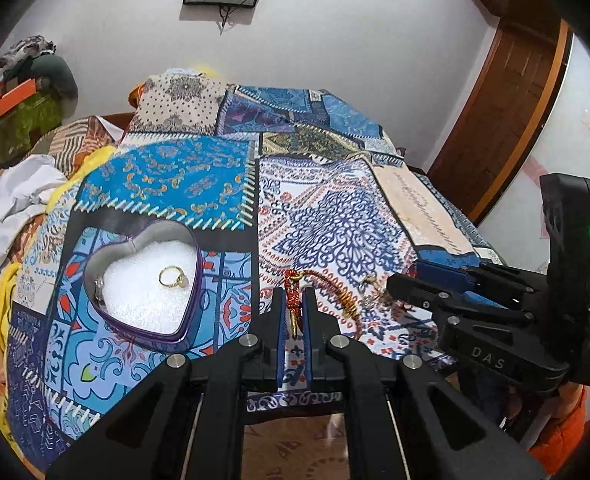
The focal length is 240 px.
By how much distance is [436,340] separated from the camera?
0.439ft

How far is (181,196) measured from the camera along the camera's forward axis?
0.239m

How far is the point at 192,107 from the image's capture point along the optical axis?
17.65 inches

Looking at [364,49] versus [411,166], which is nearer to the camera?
[364,49]

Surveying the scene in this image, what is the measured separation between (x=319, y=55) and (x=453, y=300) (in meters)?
1.536

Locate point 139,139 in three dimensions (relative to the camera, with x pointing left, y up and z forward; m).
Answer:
(0.351, 0.223, 0.407)

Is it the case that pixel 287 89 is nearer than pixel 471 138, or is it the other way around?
pixel 287 89

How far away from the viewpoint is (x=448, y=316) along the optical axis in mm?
101

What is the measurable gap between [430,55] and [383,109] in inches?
25.38

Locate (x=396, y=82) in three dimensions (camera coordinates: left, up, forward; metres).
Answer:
(-0.751, 1.154, 1.322)

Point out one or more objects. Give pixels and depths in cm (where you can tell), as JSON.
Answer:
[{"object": "red-and-gold cord bracelet", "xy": [339, 292]}, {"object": "patchwork bedspread", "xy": [332, 219], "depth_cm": 22.5}]

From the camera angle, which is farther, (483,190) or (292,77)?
(483,190)

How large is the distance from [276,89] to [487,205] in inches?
46.51

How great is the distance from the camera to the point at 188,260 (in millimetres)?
164

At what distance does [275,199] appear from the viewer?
278 millimetres

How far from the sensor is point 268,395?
102mm

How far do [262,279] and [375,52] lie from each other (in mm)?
1679

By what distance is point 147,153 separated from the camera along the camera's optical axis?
0.826 ft
